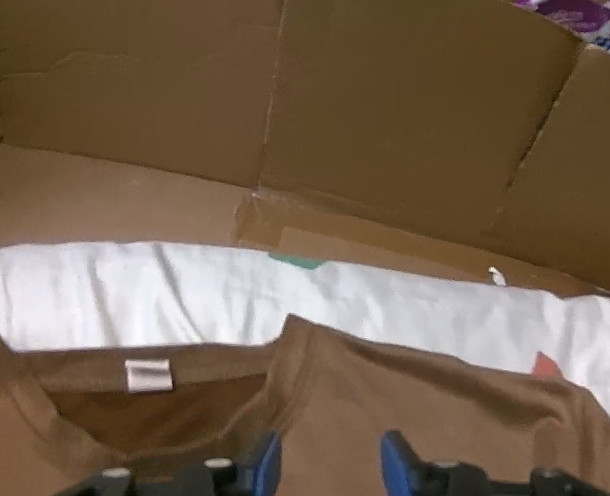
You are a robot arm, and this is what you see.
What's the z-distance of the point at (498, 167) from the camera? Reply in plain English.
The camera is separated from the point at (498, 167) by 36.1 cm.
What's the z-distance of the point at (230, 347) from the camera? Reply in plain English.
The camera is separated from the point at (230, 347) by 27.5 cm.
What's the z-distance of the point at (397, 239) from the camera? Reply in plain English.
The camera is separated from the point at (397, 239) by 41.0 cm.
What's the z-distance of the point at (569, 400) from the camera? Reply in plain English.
The camera is separated from the point at (569, 400) by 27.0 cm.
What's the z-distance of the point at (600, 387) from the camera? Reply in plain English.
The camera is separated from the point at (600, 387) by 30.8 cm.
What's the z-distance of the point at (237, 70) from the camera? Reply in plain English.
The camera is separated from the point at (237, 70) by 35.9 cm.
